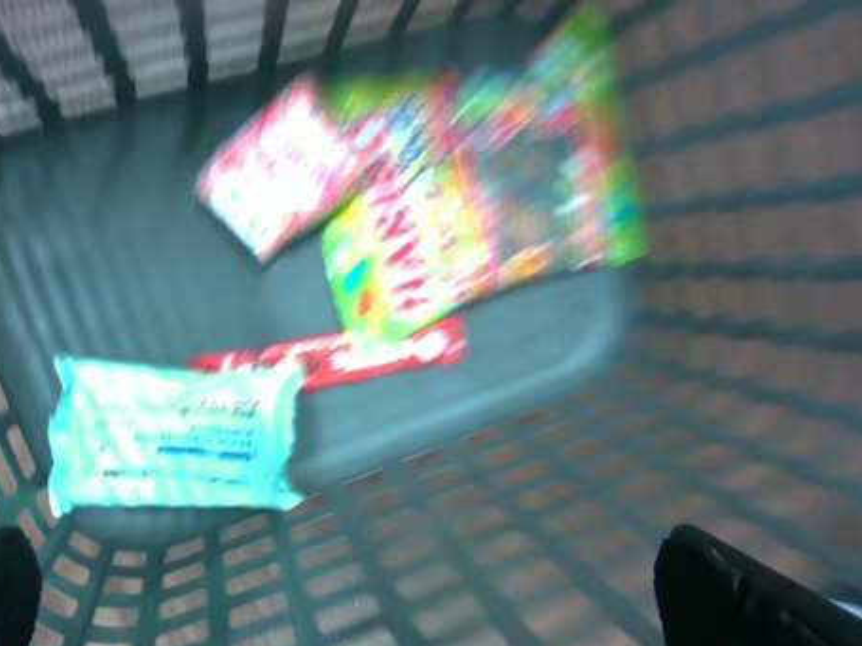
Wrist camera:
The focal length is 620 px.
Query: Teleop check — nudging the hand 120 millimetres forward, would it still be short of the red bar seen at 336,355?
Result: yes
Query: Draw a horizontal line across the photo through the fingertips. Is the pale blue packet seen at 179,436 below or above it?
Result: above
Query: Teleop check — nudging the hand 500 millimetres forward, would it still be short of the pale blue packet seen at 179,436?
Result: no
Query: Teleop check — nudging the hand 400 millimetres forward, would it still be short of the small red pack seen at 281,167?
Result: no
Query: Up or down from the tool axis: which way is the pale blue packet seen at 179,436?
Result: down
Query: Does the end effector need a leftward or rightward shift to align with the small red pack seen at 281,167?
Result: left
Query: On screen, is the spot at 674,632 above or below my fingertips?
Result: below
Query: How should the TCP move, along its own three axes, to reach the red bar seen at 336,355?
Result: left: 0.01 metres, down: 0.08 metres, forward: 0.23 metres
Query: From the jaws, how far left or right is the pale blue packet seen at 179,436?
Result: left: 0.09 metres
